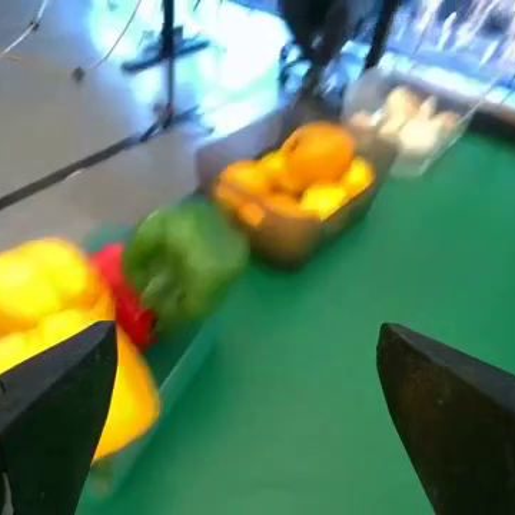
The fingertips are 23.0 centimeters off the table.
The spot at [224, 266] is 11.9 centimeters above the table.
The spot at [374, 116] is 4.1 centimeters above the table.
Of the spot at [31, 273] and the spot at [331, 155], the spot at [331, 155] is lower.
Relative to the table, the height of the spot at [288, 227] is 6.3 centimeters.
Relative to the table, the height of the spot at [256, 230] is 4.5 centimeters.
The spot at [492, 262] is 0.0 centimeters above the table.
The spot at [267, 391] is 0.0 centimeters above the table.
